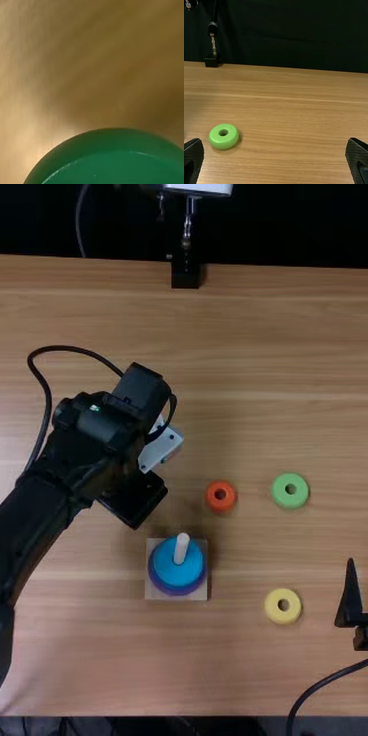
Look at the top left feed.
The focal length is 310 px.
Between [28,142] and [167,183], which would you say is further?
[28,142]

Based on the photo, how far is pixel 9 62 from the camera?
0.455 feet

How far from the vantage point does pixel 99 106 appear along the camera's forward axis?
143 millimetres

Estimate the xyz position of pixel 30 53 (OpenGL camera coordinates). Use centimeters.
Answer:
(-2.7, 1.6, -13.8)

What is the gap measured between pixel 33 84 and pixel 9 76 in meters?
0.011

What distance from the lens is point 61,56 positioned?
0.453 ft

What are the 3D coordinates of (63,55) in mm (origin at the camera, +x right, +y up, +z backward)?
(-12, 16, -138)

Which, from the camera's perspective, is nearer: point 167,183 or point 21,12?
point 167,183

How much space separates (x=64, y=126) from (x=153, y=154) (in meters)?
0.079

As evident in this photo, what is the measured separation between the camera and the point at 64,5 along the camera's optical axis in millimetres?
133

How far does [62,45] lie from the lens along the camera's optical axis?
13.7 cm

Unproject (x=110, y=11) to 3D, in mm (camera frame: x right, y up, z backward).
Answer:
(8, 34, -133)

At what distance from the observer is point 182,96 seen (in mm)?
141

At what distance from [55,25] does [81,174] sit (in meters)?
0.080

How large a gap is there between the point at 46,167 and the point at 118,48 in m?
0.076

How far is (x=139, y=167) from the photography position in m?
0.071

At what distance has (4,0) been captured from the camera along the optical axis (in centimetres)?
13.3

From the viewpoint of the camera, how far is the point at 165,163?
7.2 cm
